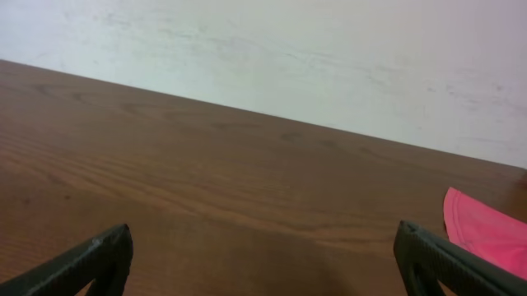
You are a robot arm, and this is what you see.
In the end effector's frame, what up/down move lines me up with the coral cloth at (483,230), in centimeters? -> down by 20.0 cm
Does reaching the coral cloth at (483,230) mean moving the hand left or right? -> right
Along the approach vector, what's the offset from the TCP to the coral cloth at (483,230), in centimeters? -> 23.0 cm
